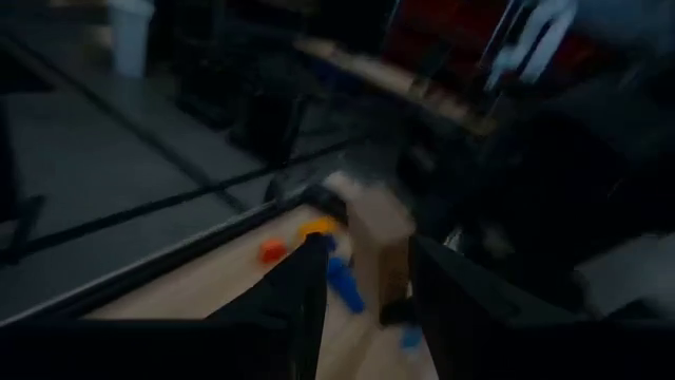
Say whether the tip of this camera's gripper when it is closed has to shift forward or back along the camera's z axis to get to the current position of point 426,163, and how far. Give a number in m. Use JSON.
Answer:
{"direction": "forward", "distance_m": 0.103}

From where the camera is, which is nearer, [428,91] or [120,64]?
[428,91]

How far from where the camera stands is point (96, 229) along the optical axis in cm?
154.5

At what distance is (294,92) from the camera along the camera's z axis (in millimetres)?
2447

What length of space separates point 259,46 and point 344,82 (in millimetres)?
928

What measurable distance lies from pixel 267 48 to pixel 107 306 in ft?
11.126

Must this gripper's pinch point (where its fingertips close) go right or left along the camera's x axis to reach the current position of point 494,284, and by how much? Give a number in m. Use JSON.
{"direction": "right", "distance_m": 0.023}

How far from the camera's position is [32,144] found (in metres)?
1.898

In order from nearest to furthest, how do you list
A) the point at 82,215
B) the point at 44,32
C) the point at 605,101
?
the point at 605,101, the point at 82,215, the point at 44,32

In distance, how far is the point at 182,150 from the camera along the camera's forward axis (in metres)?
2.341

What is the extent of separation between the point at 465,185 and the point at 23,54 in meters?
3.924

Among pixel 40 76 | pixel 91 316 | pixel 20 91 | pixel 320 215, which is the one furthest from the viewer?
pixel 40 76

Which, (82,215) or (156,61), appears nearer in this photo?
(82,215)

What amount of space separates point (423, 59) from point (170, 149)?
273.5 centimetres

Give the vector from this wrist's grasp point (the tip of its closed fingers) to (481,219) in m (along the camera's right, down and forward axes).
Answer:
(0.068, -0.005, 0.079)

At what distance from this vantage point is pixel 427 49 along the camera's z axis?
391.3cm

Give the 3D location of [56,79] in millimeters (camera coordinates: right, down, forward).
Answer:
(-2189, -876, 2609)

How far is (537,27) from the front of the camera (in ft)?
8.203

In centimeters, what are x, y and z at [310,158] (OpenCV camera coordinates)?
(-24.2, -28.4, 283.3)

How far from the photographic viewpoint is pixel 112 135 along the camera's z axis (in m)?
2.217

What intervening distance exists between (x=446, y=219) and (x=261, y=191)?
2.113 meters

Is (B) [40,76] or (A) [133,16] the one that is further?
(A) [133,16]

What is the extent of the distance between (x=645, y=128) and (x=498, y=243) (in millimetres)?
80

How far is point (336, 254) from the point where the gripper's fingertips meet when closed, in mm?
481

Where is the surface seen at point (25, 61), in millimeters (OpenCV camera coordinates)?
(-2513, -1052, 2709)

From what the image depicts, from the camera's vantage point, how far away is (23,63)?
2661 mm

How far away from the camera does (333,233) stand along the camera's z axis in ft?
2.033
